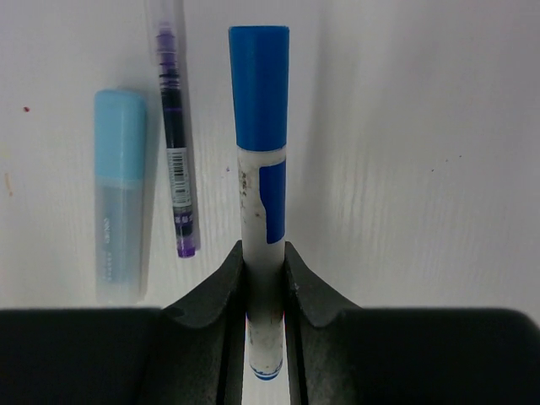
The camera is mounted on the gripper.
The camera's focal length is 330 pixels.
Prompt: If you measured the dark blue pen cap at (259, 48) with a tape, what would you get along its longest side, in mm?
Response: Around 31 mm, longest side.

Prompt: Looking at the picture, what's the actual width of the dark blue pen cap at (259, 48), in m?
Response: Maybe 0.014 m.

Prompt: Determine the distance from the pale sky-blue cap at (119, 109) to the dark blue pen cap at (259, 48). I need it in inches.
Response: Best guess: 3.9 in.

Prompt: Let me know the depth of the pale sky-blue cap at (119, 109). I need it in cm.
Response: It's 15.2 cm away.

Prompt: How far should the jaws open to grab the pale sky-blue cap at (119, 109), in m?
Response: I'd estimate 0.024 m.

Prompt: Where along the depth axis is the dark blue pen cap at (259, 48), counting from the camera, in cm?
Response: Estimated at 7.9 cm.

